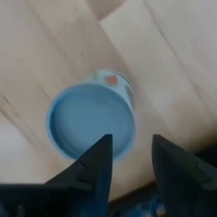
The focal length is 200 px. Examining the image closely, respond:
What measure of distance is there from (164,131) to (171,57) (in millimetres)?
82

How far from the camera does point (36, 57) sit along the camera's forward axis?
0.212 meters

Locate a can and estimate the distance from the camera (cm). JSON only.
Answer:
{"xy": [91, 122], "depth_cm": 13.8}

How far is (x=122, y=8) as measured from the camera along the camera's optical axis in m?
0.183

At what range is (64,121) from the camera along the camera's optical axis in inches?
5.54

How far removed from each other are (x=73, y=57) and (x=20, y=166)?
169 mm

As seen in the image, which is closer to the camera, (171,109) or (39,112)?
(171,109)

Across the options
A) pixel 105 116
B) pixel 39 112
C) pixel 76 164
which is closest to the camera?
pixel 76 164

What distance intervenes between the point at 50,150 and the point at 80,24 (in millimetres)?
156

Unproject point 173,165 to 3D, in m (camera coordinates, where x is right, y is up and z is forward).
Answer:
(0.027, -0.024, 0.079)

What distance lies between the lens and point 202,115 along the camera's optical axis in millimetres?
206

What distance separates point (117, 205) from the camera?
10.01 inches

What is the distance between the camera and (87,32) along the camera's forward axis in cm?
19.5

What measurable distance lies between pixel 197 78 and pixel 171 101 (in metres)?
0.035

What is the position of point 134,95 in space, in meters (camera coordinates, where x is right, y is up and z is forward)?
(0.028, 0.015, 0.210)

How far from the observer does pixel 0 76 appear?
227 mm

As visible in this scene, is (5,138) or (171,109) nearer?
(171,109)

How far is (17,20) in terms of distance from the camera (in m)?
0.202
